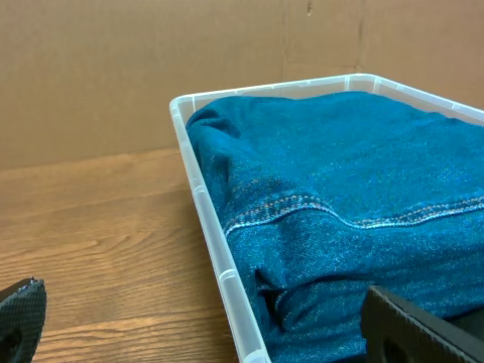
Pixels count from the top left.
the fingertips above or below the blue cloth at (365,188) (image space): Below.
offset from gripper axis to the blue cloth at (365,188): Right: 11.4 centimeters / down: 3.1 centimeters.
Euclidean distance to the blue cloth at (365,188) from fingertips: 17.6 centimeters.
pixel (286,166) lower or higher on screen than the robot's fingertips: Higher.
